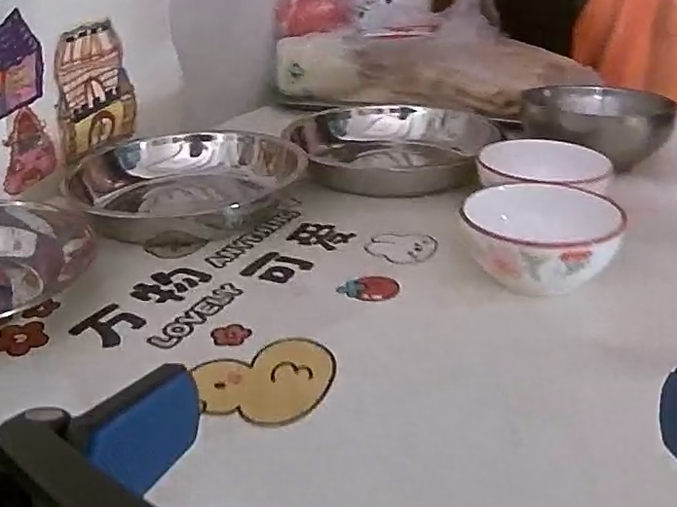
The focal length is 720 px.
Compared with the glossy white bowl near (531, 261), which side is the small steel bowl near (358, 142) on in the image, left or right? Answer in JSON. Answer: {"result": "left"}
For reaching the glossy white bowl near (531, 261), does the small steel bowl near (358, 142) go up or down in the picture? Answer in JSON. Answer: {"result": "down"}
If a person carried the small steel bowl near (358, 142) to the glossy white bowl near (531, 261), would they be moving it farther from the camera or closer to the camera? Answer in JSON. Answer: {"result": "closer"}
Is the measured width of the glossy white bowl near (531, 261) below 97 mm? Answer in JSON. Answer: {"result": true}
